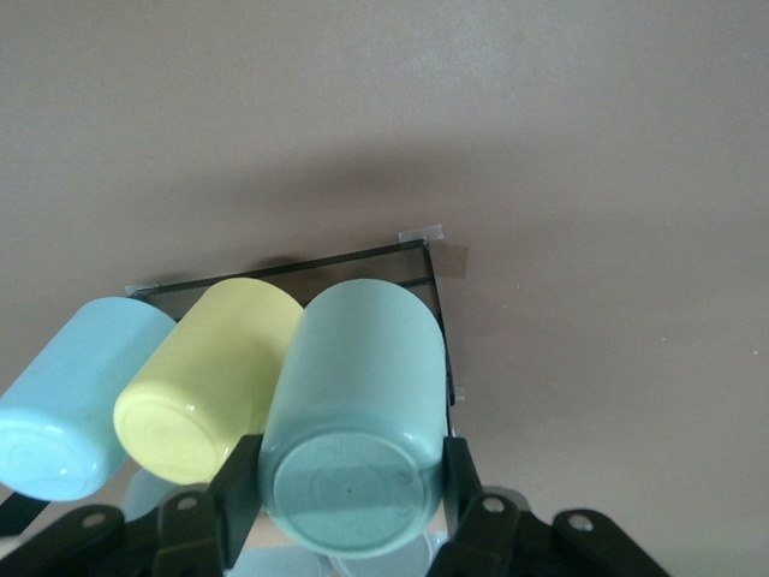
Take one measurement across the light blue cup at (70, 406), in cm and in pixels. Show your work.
Physical span ≈ 10.0 cm
Edge pixels: (37, 499), (110, 296)
Span in the image = √((110 - 37)² + (499 - 296)²) = 216 px
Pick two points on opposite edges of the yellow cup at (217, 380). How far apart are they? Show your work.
Physical span ≈ 10.1 cm
Edge pixels: (146, 468), (288, 294)
Span in the image = √((288 - 146)² + (468 - 294)²) = 225 px
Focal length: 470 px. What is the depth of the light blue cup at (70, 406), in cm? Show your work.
Distance = focal length × physical span / span in the image = 470 × 10.0 / 216 = 21.8 cm
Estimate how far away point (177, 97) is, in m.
0.29
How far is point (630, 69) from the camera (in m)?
0.28
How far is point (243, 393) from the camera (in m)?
0.20
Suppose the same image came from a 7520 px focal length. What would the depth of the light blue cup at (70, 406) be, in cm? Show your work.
Distance = focal length × physical span / span in the image = 7520 × 10.0 / 216 = 348.1 cm
